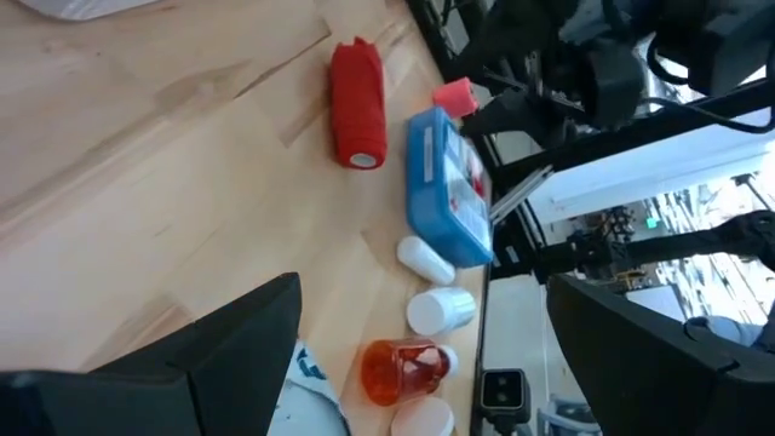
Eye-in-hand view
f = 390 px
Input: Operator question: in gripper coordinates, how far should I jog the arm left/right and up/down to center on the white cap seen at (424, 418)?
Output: The gripper should go 0.6 in right and 7.1 in down.
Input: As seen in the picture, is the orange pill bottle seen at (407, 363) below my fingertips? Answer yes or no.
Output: Yes.
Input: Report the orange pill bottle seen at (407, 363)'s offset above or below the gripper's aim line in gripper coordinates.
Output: Move 5.2 in down.
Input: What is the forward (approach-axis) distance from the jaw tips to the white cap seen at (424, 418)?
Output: 5.0 in more.
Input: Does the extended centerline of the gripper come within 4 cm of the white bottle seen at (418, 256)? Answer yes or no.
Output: no
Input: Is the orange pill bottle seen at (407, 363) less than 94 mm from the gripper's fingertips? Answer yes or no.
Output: no
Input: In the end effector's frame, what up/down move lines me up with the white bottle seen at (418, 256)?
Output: Shift 3.9 in down.
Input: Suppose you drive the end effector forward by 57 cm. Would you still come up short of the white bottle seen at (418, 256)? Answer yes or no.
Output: no
